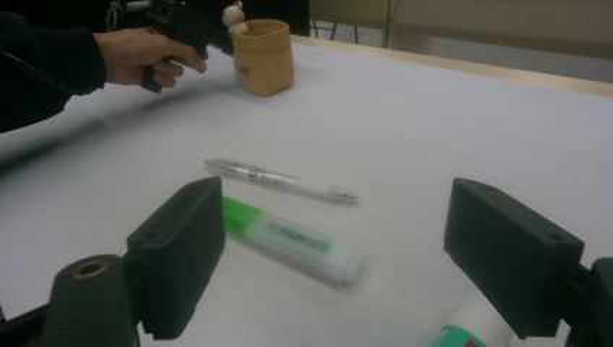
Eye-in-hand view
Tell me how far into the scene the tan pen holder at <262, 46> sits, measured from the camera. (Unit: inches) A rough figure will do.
The camera is 15in from the tan pen holder at <262, 46>.

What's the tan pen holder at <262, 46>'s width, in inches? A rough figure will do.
Around 3in across.

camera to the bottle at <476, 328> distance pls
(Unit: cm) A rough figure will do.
Looks like 14cm.

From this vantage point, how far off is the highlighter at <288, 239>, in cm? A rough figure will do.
The highlighter at <288, 239> sits about 21cm away.

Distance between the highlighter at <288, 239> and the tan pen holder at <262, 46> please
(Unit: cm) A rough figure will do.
Roughly 26cm in a straight line.

